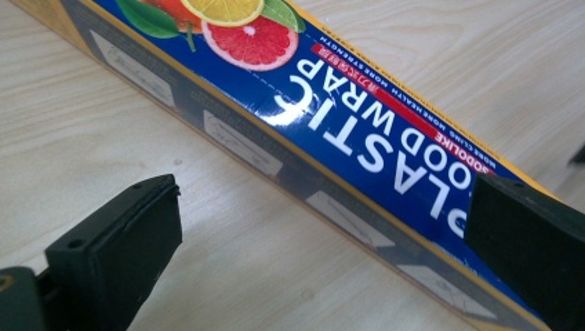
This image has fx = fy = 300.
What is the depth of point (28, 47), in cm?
13.4
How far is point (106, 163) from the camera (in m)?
0.129
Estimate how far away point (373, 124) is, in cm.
11.2
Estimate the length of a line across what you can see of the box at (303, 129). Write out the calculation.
Physical size ~ 6.6 cm
Edge pixels: (269, 178), (358, 52)
Size in the image = sqrt((358 - 269)**2 + (178 - 52)**2) = 154 px
